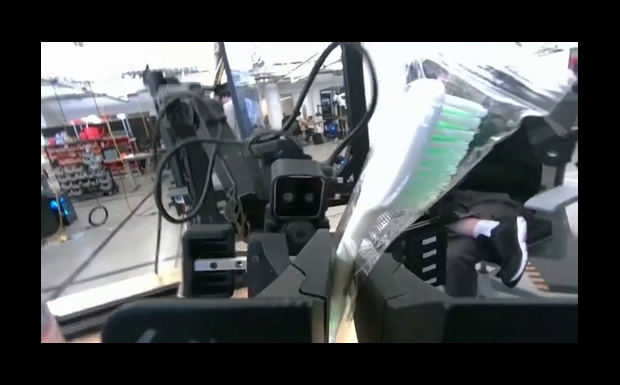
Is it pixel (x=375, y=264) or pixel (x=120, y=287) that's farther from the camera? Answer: pixel (x=120, y=287)
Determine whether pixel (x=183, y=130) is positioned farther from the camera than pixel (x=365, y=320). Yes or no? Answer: Yes
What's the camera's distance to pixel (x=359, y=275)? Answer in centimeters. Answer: 8
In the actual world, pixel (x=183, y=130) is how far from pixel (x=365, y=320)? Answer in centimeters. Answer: 46
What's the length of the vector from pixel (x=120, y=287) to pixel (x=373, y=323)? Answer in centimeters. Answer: 74
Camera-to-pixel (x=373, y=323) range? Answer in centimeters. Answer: 7
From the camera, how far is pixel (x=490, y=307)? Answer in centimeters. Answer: 4
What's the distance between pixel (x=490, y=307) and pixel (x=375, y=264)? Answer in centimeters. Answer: 4
